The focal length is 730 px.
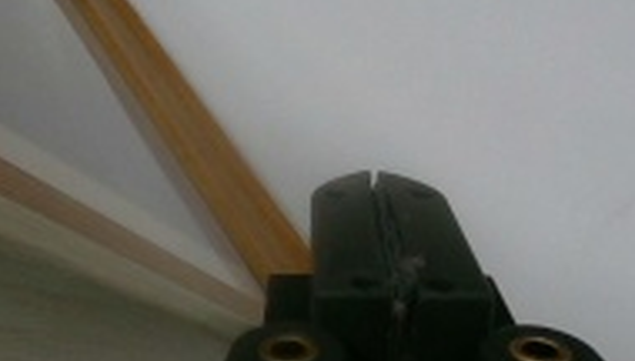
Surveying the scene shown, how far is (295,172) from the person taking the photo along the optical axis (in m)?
0.22

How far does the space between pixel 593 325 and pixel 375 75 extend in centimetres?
10.5

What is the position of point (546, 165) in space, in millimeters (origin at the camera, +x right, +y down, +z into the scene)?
(65, -4, 210)

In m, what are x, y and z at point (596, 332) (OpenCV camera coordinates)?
(0.068, 0.037, 0.176)

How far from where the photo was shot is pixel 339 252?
9.0 cm

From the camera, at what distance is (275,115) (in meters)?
0.23

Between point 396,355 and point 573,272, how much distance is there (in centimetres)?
12.0

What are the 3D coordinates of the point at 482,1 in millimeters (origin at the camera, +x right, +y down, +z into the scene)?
(57, -62, 257)

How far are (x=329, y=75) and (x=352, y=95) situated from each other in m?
0.01

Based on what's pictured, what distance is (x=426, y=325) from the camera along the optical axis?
80mm

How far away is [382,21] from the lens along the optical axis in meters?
0.25

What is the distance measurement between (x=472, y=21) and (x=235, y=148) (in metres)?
0.09

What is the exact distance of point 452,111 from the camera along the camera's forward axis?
22.5cm

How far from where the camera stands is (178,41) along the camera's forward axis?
0.26 metres

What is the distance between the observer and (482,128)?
0.22 m

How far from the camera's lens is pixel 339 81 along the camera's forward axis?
23.8cm

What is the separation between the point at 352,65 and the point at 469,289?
6.62 inches
